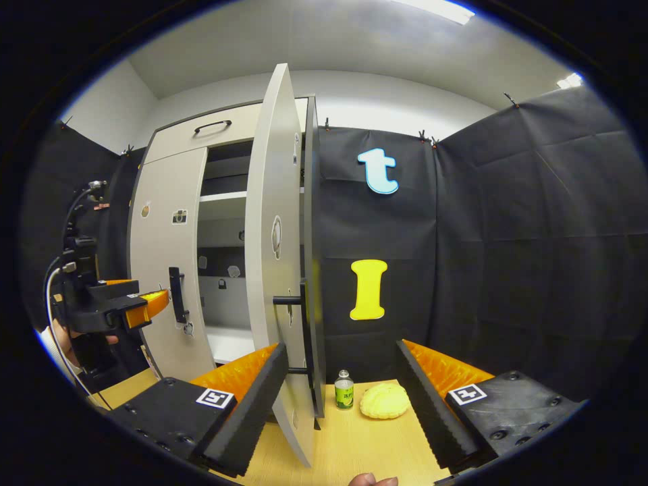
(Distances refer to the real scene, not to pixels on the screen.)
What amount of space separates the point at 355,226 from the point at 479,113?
75.89 inches

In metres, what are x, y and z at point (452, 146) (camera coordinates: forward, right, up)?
(0.996, 0.744, 0.654)

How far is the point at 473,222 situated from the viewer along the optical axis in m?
0.867

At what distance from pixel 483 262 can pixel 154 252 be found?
1210mm

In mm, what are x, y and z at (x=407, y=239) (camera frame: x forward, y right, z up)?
(1114, 451, 24)

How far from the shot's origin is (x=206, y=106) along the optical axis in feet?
3.896

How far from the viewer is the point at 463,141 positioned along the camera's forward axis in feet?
2.935

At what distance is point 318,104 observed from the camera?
119.1cm

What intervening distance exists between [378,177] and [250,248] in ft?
3.534

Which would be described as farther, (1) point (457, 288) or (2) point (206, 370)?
(1) point (457, 288)

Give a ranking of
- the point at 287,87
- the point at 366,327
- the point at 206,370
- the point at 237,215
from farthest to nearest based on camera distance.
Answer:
the point at 366,327 > the point at 237,215 > the point at 206,370 > the point at 287,87

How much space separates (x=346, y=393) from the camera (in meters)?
0.573

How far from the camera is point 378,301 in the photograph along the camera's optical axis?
107.1 cm

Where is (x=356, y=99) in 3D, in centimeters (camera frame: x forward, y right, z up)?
(122.8, 21.2, 117.6)

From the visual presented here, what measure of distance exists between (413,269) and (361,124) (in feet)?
3.515

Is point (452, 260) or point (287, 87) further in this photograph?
point (452, 260)

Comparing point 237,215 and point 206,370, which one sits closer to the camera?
point 206,370

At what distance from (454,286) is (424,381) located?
109.7 centimetres

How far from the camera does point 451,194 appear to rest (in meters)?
1.038

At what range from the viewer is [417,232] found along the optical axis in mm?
1124

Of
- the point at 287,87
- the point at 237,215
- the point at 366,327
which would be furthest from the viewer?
the point at 366,327

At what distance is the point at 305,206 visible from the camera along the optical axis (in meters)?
0.464

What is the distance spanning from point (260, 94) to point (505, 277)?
2.013m
